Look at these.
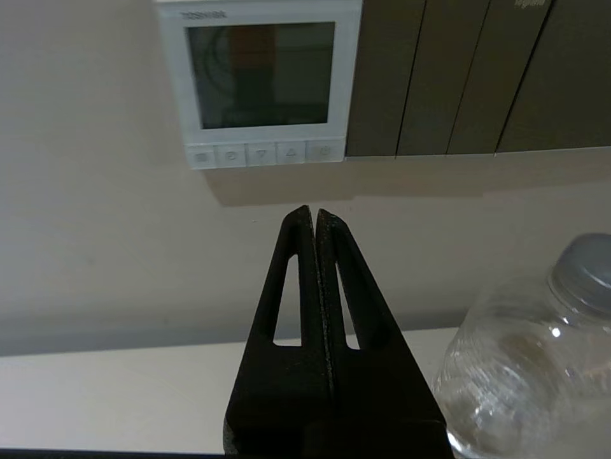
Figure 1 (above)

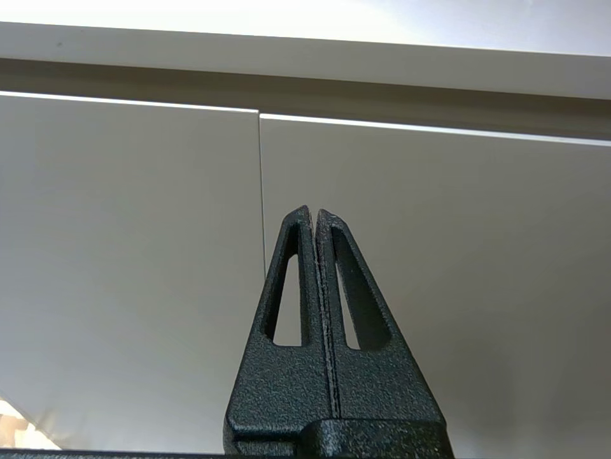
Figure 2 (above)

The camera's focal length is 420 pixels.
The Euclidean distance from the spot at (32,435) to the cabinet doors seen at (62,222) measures 70 cm.
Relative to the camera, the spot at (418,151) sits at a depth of 26 cm.
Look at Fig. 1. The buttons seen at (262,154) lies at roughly 23 cm from the camera.
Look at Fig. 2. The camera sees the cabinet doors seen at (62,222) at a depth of 34 cm.
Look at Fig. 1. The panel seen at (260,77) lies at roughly 20 cm from the camera.
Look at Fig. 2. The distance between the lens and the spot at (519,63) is 22 cm.
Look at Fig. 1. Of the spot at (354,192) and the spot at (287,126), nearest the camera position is the spot at (287,126).
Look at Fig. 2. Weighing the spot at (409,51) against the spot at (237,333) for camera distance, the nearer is the spot at (409,51).
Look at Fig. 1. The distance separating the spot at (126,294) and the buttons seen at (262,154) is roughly 19 cm.
